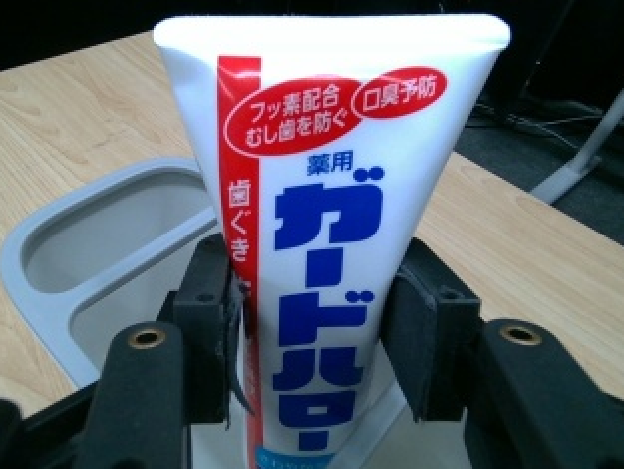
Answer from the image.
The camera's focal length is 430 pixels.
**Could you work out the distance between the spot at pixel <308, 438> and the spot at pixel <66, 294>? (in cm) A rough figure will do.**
7 centimeters

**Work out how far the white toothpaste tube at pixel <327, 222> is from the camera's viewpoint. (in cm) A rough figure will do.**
7 centimeters

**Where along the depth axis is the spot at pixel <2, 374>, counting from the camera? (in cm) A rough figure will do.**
20 centimeters

